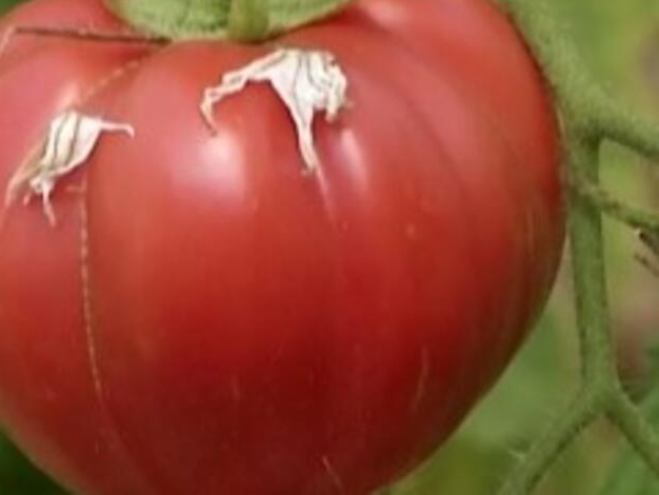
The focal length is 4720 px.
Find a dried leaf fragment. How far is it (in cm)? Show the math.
Location: (292, 87)
Endpoints: (206, 88), (346, 96)
Size in pixels = √((346 − 206)² + (96 − 88)²) = 140 px
True size ≈ 1.8 cm
Distance = focal length × true size ÷ size in pixels = 4720 × 1.8 ÷ 140 = 60.7 cm
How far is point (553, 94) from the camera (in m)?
0.619
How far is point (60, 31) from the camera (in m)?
0.616
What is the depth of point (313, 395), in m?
0.601
